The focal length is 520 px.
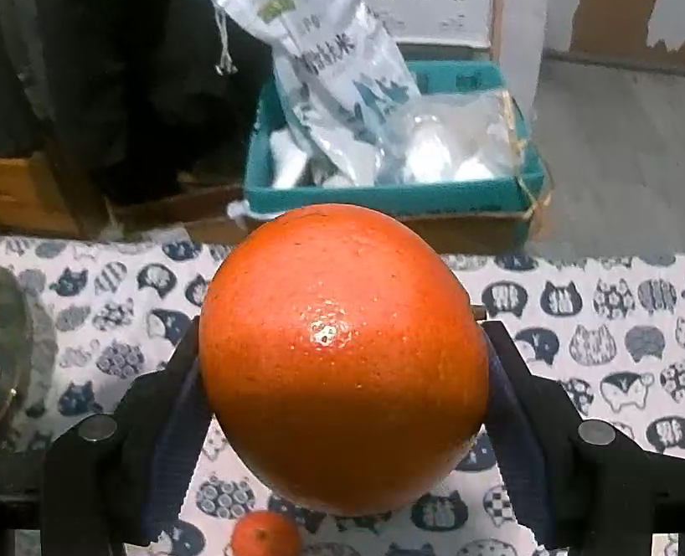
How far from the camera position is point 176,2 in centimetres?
58.9

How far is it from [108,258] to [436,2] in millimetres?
581

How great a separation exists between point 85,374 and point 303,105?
40.5 centimetres

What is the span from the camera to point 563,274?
0.42 metres

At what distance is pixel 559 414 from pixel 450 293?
0.097 feet

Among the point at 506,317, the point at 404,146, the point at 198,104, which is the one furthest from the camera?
the point at 198,104

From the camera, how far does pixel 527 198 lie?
57.1 cm

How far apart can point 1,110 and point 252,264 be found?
801mm

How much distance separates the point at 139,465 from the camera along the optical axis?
0.239ft

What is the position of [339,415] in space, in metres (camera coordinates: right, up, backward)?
(0.000, -0.022, -0.082)

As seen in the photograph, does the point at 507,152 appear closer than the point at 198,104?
Yes

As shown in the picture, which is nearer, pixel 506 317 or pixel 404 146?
pixel 506 317

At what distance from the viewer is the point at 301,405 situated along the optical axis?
0.08 m

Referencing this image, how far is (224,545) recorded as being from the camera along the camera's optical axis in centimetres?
31.6

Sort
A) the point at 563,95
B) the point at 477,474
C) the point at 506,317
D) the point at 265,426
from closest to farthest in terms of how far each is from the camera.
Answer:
the point at 265,426
the point at 477,474
the point at 506,317
the point at 563,95

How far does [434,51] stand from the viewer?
29.46 inches

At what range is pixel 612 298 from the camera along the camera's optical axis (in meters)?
0.41

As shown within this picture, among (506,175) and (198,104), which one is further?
(198,104)

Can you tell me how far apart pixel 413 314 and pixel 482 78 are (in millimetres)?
734

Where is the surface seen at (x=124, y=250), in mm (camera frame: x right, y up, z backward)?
(-209, 21, -465)

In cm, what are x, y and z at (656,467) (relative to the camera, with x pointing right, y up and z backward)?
(4.9, -3.2, -6.7)

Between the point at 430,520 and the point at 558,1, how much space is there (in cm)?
158.3

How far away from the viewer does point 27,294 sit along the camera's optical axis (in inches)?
18.09
